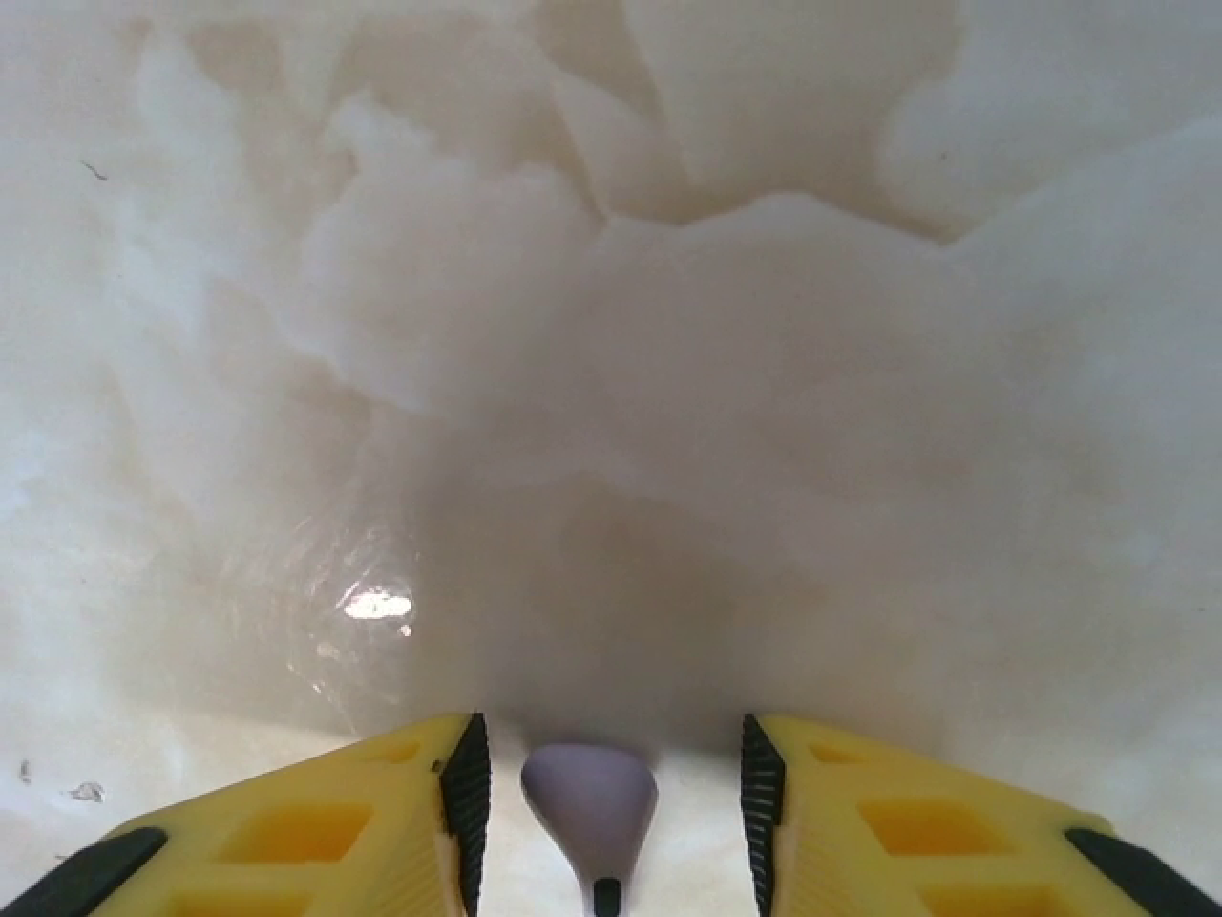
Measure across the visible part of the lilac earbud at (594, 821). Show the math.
Physical size: about 1.4 cm
Edge pixels: (555, 842), (657, 790)
Size in pixels = sqrt((657 - 555)^2 + (842 - 790)^2) = 114 px
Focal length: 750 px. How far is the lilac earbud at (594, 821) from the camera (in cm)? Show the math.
Distance = focal length * physical size / size in pixels = 750 * 1.4 / 114 = 9.2 cm
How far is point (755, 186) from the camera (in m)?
0.074
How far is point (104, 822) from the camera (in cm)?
11.0
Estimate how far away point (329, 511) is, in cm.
9.0
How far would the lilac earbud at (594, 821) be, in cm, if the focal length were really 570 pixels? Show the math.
Distance = focal length * physical size / size in pixels = 570 * 1.4 / 114 = 7.0 cm
